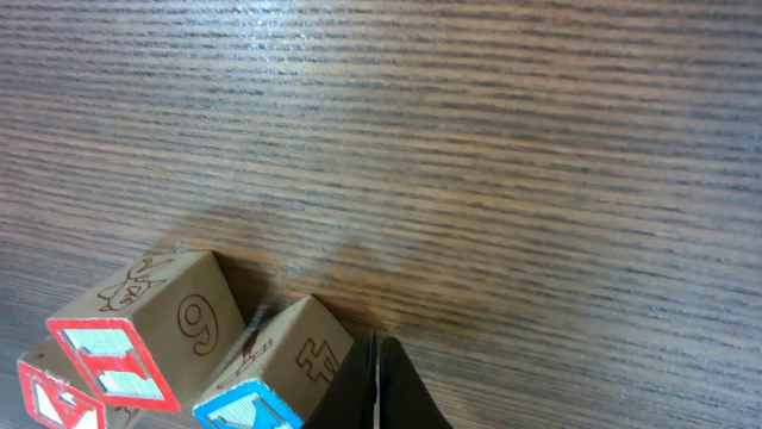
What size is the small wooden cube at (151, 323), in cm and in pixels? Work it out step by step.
Actual span ≈ 4.1 cm
Edges: (118, 272), (197, 395)
Apparent span = sqrt((197 - 118)^2 + (395 - 272)^2) = 146 px
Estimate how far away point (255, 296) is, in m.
0.115
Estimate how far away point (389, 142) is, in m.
0.084
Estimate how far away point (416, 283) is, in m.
0.098
